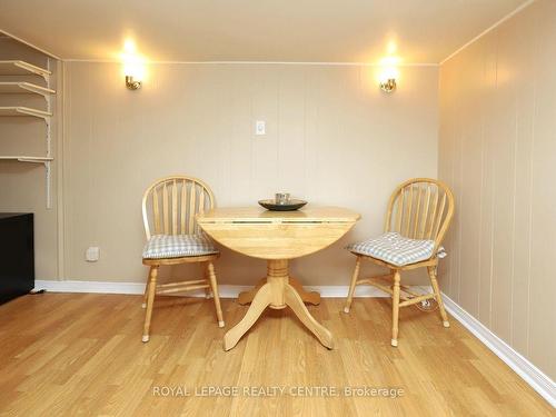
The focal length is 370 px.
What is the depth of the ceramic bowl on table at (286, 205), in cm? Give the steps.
Endpoints: (258, 203), (307, 202)
Actual span ~ 30.1 cm
Apparent span = sqrt((307 - 258)**2 + (203 - 202)**2) = 49 px
Distance = focal length * actual span / apparent span = 370 * 30.1 / 49 = 227.3 cm
